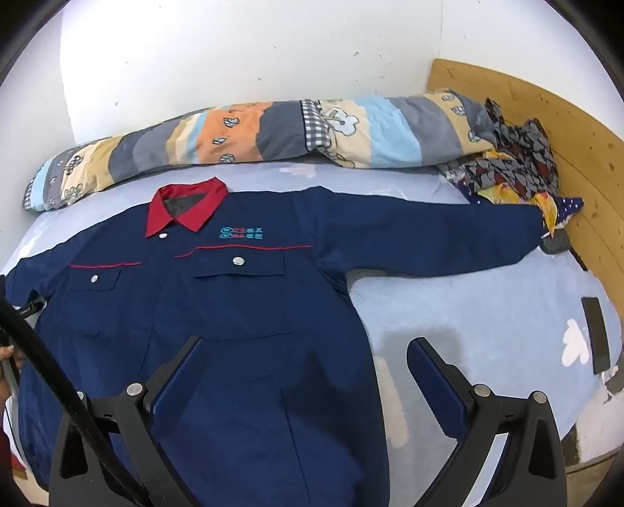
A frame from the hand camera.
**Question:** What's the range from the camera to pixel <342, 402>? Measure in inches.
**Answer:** Around 7.9in

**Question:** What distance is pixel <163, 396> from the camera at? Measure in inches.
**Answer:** Around 2.5in

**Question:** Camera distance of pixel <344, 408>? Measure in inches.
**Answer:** Around 7.7in

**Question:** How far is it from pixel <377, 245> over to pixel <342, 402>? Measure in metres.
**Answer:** Around 0.224m

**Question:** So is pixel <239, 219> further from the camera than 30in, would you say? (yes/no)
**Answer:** No

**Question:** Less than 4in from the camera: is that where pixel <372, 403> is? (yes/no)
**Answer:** No

